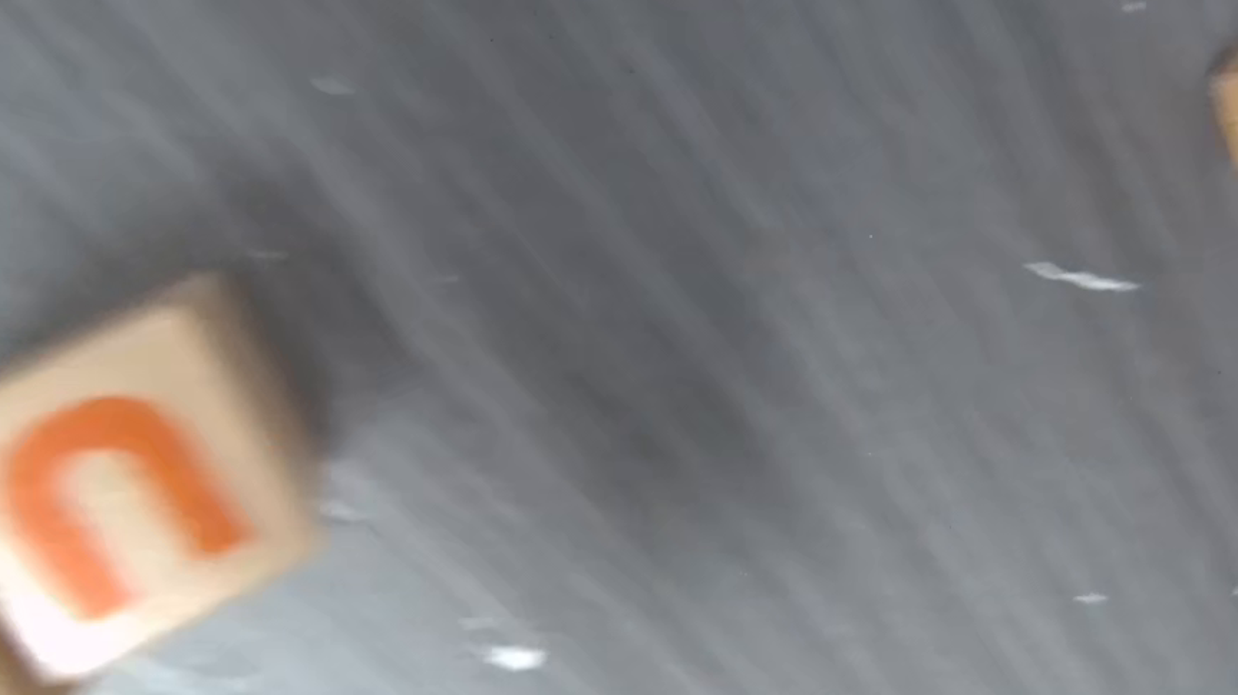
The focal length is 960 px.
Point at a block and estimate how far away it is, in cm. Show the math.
Location: (111, 485)
Edges: (43, 351), (183, 624)
Span in the image = √((183 - 43)² + (624 - 351)²) = 307 px
True span ≈ 3.0 cm
Depth = focal length · true span / span in the image = 960 · 3.0 / 307 = 9.4 cm
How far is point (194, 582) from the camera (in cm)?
10.3
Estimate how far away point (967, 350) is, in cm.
16.8
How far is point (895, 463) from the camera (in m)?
0.17
